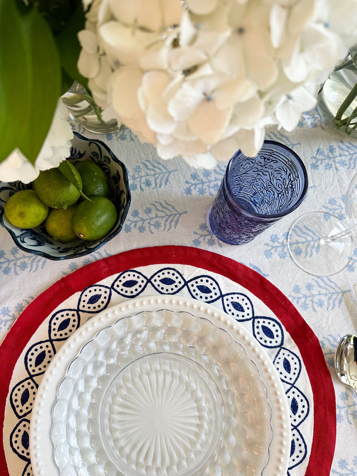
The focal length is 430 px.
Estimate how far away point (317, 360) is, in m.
0.488
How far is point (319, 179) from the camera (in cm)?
54.8
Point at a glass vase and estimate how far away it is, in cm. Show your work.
Pixel: (87, 111)
Opposite edges: (66, 92), (115, 132)
Span in pixels = √((115 − 66)² + (132 − 92)²) = 63 px
True span ≈ 6.6 cm
Distance from the camera = focal length × true span / span in pixels = 430 × 6.6 / 63 = 45.0 cm
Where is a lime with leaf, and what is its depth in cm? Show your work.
Pixel: (58, 187)
Opposite edges: (34, 187), (81, 187)
Span in pixels = 81 − 34 = 47 px
True span ≈ 4.4 cm
Distance from the camera = focal length × true span / span in pixels = 430 × 4.4 / 47 = 40.3 cm
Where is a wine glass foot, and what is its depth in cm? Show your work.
Pixel: (317, 244)
Opposite edges: (297, 219), (342, 269)
Span in pixels = √((342 − 297)² + (269 − 219)²) = 67 px
True span ≈ 8.3 cm
Distance from the camera = focal length × true span / span in pixels = 430 × 8.3 / 67 = 53.3 cm
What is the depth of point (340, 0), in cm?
25.4
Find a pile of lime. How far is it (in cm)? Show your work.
Pixel: (65, 204)
Opposite edges: (5, 208), (111, 202)
Span in pixels = √((111 − 5)² + (208 − 202)²) = 106 px
True span ≈ 10.5 cm
Distance from the camera = focal length × true span / span in pixels = 430 × 10.5 / 106 = 42.6 cm
